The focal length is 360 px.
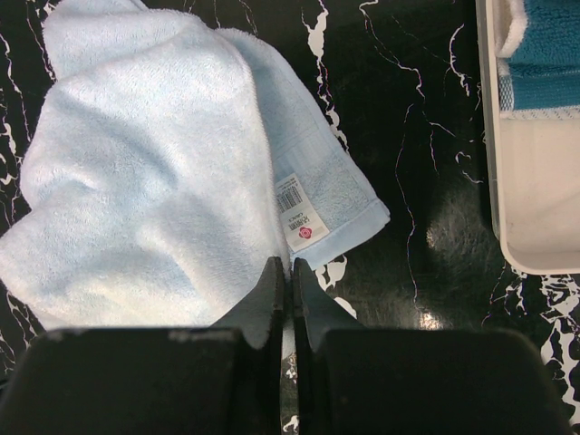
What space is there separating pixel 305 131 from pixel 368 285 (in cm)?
11.1

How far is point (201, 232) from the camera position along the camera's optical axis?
0.627ft

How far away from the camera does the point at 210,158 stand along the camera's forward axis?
0.652ft

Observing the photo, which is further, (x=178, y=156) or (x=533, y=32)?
(x=178, y=156)

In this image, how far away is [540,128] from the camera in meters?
0.18

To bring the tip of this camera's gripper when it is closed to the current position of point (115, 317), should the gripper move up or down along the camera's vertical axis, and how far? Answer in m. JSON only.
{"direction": "down", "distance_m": 0.034}

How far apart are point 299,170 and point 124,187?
0.10m

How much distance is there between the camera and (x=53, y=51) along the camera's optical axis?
22.9 cm

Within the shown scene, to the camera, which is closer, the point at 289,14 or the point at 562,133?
the point at 562,133

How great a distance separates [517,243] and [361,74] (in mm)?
135

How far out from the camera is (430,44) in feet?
0.69

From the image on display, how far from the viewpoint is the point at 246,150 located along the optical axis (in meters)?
0.19

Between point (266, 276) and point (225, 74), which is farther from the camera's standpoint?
point (225, 74)

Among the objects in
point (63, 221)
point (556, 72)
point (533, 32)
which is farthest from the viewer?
point (63, 221)

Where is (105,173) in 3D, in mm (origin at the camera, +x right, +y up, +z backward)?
(-109, 28, -204)

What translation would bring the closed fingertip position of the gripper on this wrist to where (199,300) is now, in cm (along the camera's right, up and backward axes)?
(-4.6, -2.1, -3.2)

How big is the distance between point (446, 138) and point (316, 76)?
0.09 meters

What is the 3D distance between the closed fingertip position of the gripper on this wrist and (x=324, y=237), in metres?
0.09

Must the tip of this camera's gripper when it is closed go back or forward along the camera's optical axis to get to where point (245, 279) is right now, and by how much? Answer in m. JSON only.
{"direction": "forward", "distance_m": 0.030}

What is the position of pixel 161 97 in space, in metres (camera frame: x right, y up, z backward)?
(-0.076, 0.071, -0.203)

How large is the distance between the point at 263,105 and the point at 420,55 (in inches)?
3.98

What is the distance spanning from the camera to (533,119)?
0.17 meters

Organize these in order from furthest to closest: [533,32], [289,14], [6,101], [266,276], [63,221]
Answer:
[6,101]
[289,14]
[63,221]
[533,32]
[266,276]

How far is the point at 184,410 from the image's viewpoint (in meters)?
0.03

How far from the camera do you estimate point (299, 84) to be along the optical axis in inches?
8.99

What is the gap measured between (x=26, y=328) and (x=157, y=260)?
0.28 m

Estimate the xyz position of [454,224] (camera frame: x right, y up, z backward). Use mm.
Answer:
(101, -2, -222)
